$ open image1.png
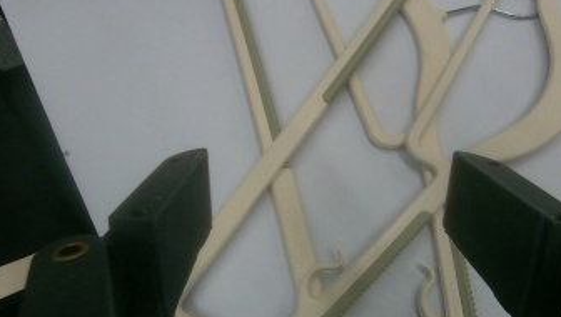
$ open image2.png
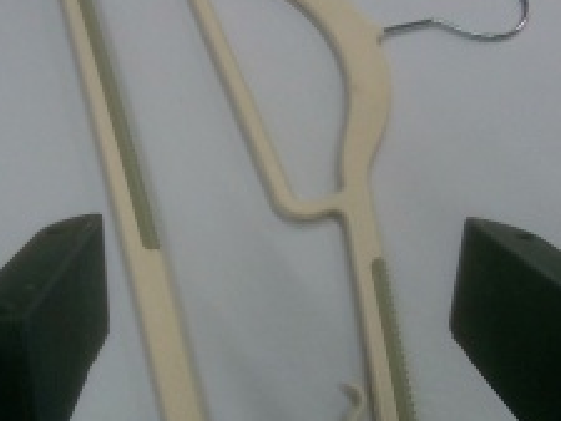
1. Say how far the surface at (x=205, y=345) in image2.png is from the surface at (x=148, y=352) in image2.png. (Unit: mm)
19
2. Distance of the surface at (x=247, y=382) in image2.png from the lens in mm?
177
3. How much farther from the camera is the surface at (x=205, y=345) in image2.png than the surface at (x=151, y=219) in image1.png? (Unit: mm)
112
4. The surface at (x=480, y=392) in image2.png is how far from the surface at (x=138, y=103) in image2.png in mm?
167
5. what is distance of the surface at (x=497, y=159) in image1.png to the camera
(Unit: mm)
185
